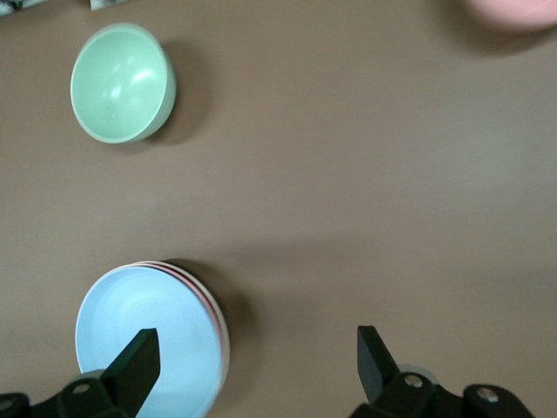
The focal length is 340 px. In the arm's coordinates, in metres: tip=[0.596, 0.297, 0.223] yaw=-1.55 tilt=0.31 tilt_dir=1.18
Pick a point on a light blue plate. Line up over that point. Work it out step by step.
Light blue plate: pixel (130, 300)
Going straight down, the gripper lands at: (326, 264)
Error right in the image ≈ -0.228 m
Error up in the image ≈ -0.043 m
Image right, in the arm's axes = (cos(yaw), sin(yaw)) = (cos(-1.55), sin(-1.55)) = (0.021, -1.000)
Image up, in the arm's axes = (-sin(yaw), cos(yaw)) = (1.000, 0.021)
Move = error right · image right + error up · image up = -0.228 · (0.021, -1.000) + (-0.043) · (1.000, 0.021) = (-0.048, 0.227) m
Target = tip + move = (0.596, 0.297) + (-0.048, 0.227) = (0.548, 0.524) m
Distance to move = √((-0.048)² + 0.227²) = 0.232 m
Already lined up (within 0.02 m)? 0.232 ≥ 0.02, so no
